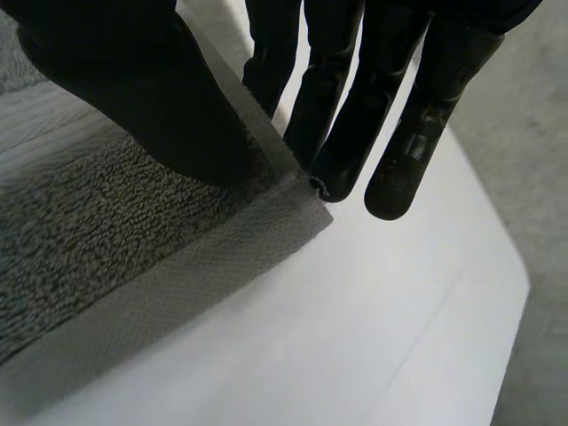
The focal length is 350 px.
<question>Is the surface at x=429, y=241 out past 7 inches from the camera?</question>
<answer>Yes.</answer>
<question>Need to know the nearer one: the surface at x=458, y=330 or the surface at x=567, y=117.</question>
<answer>surface at x=458, y=330</answer>
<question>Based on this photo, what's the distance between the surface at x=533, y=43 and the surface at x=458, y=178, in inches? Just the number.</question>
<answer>8.6</answer>
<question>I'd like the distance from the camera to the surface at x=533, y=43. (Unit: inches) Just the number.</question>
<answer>19.8</answer>
